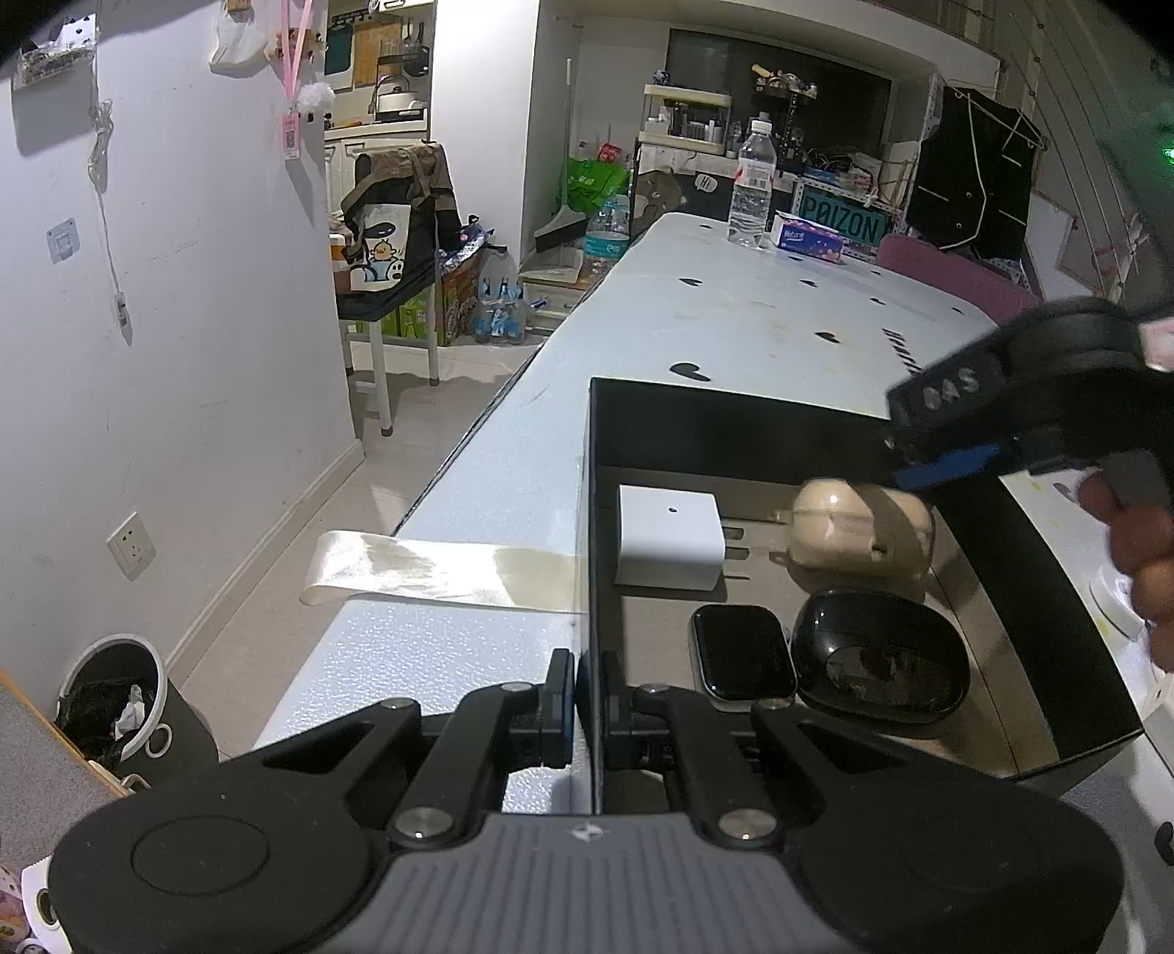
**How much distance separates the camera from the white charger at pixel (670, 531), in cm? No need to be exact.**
21

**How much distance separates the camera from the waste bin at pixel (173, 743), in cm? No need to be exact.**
63

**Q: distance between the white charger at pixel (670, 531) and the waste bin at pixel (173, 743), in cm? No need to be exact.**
86

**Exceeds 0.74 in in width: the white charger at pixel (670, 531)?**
yep

